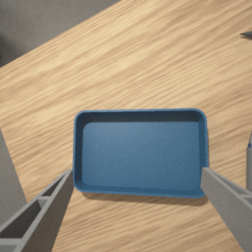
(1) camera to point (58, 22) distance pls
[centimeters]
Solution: 117.1 centimeters
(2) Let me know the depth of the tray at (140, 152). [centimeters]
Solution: 32.0 centimeters
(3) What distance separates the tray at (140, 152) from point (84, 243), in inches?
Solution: 7.7 inches
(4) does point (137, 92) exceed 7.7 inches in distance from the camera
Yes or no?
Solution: Yes
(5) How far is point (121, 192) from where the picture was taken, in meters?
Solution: 0.286 meters
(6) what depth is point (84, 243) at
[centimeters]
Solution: 31.9 centimeters
